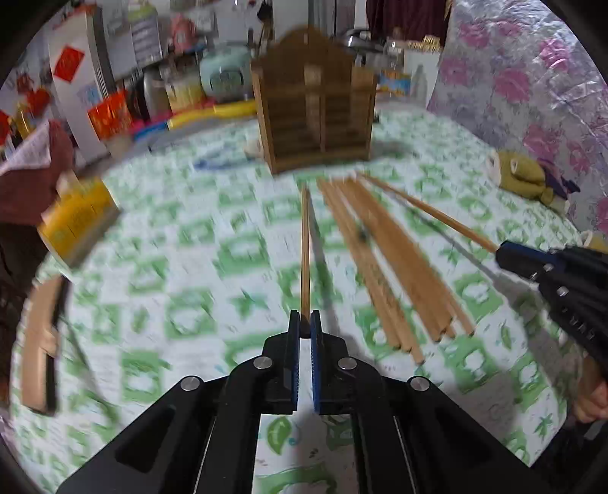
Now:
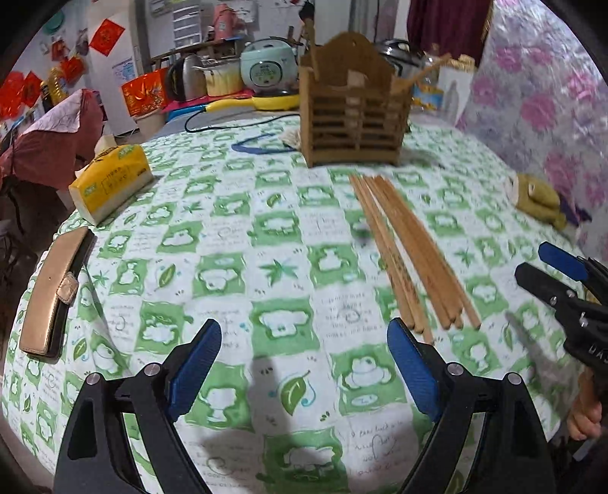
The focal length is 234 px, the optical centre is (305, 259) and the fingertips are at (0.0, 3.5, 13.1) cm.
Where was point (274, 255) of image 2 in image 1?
[242, 285]
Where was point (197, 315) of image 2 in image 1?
[174, 360]
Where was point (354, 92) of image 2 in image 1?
[312, 89]
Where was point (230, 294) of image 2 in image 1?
[201, 334]
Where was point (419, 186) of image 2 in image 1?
[394, 180]
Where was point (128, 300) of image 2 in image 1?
[108, 349]
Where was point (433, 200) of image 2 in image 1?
[411, 194]
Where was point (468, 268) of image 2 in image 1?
[455, 267]
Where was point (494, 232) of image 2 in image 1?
[480, 220]
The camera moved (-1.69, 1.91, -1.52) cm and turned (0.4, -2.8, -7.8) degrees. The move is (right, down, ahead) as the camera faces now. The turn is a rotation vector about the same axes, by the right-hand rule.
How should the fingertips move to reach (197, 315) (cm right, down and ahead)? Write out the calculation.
In image 1: (174, 360)
Lens distortion: too large to triangulate
Depth ≈ 15.5 cm
Right of the camera ≈ -7.9 cm
Down from the camera ≈ 4.1 cm
From the fingertips = (right, down, depth) − fingertips = (-7.9, 4.1, 15.5) − (0.0, 3.5, 13.1) = (-7.9, 0.6, 2.4) cm
Between the fingers? no
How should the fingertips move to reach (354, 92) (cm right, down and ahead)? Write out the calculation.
In image 1: (312, 89)
Lens distortion: too large to triangulate
Depth ≈ 22.8 cm
Right of the camera ≈ 6.0 cm
Down from the camera ≈ -20.3 cm
From the fingertips = (right, down, depth) − fingertips = (6.0, -20.3, 22.8) − (0.0, 3.5, 13.1) = (6.0, -23.8, 9.7) cm
Between the fingers? no
